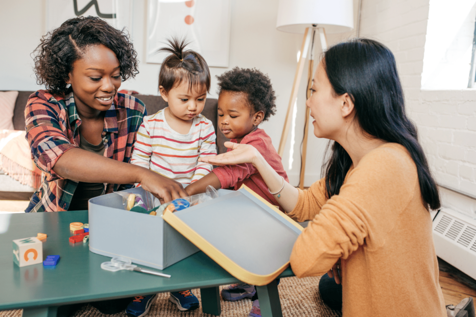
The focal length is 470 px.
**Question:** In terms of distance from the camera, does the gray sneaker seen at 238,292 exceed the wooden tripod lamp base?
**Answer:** no

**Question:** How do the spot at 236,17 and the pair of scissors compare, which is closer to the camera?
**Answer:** It looks like the pair of scissors is nearer.

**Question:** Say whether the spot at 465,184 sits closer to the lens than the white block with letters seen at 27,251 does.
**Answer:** no

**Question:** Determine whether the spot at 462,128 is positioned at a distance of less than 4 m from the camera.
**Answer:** yes

